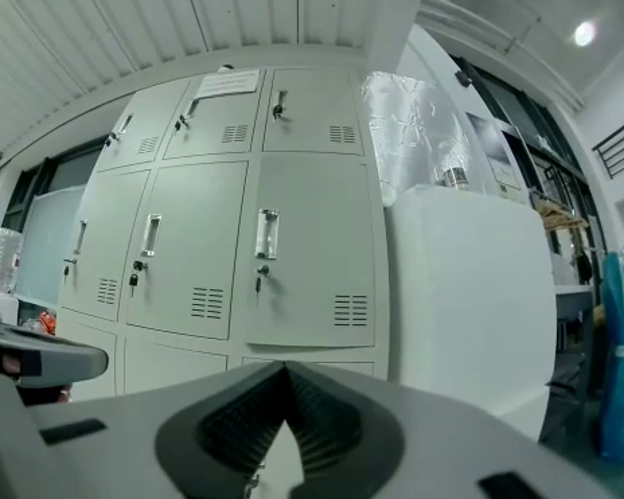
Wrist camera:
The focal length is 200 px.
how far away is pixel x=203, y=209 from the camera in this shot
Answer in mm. 424
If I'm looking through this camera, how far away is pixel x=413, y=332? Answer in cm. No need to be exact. 36
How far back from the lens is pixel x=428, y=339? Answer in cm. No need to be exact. 33
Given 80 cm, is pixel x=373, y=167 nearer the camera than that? Yes.
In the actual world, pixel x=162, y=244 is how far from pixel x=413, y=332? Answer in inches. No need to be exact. 22
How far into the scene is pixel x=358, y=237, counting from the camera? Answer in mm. 432
